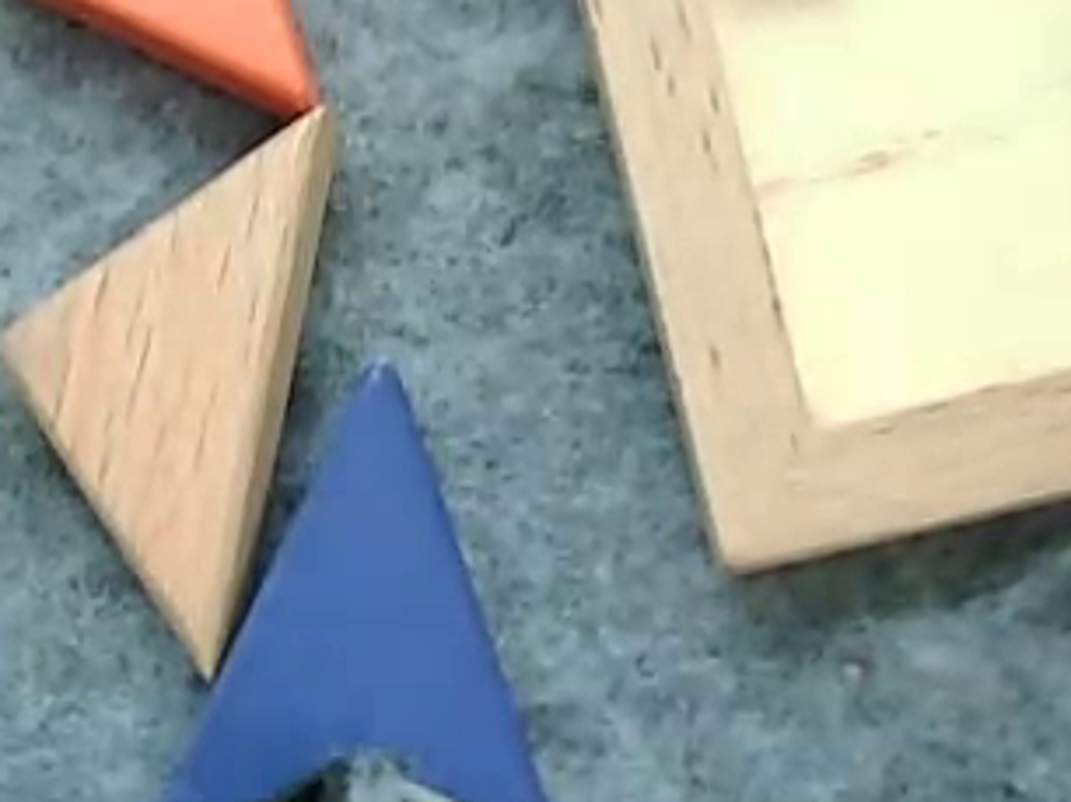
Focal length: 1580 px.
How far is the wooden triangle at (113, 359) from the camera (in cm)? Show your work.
True span ~ 2.5 cm
Endpoints: (2, 336), (289, 397)
Apparent span = sqrt((289 - 2)**2 + (397 - 336)**2) = 293 px
Distance from the camera = focal length * true span / apparent span = 1580 * 2.5 / 293 = 13.5 cm
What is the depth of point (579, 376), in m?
0.136
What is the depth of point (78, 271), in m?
0.142
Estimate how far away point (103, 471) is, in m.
0.131
